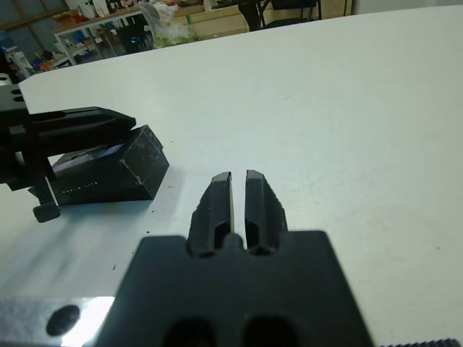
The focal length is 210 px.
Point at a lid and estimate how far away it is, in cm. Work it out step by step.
Location: (109, 170)
Opposite edges: (100, 147), (119, 201)
Size in pixels = sqrt((119 - 100)^2 + (201 - 147)^2) = 57 px
Actual size: about 5.0 cm
Depth = focal length * actual size / size in pixels = 210 * 5.0 / 57 = 18.4 cm
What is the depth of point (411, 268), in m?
0.118
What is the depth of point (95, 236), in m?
0.173
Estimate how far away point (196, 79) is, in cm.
39.4
